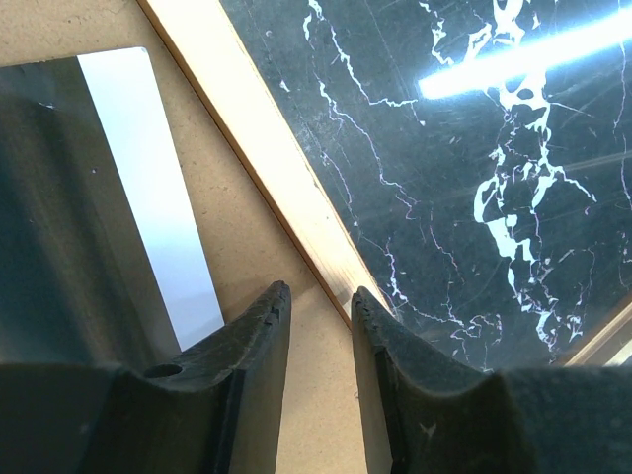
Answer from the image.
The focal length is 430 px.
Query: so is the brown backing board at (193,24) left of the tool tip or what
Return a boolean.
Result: True
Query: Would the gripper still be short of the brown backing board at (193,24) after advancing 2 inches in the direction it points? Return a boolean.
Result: False
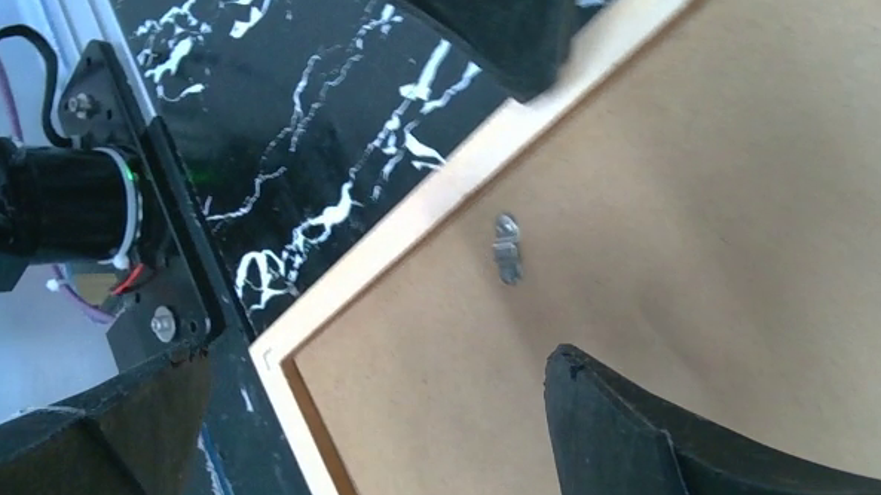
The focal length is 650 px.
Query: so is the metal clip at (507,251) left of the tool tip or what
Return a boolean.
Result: False
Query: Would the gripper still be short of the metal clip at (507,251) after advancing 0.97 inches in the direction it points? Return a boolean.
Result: True
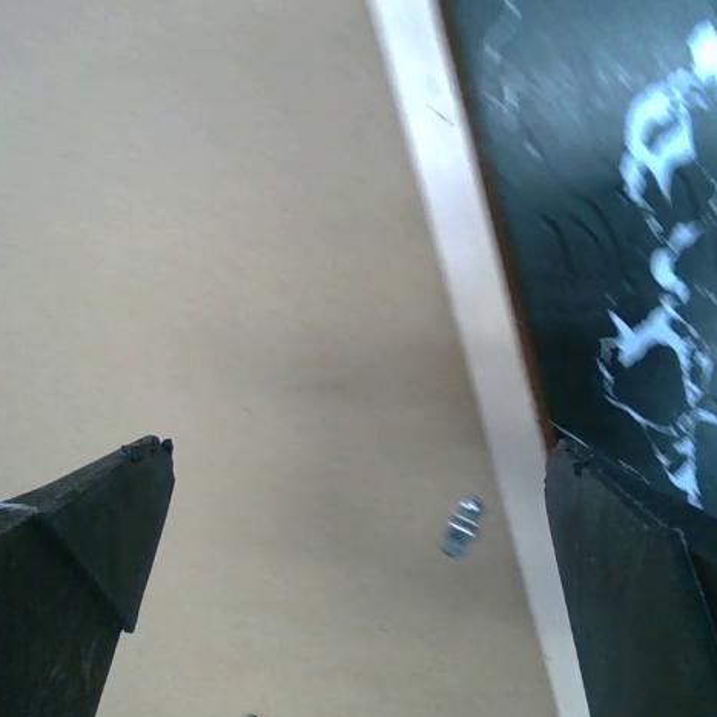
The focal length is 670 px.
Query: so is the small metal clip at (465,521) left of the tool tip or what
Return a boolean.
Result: False
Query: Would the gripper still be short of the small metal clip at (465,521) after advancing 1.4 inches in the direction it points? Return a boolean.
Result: False
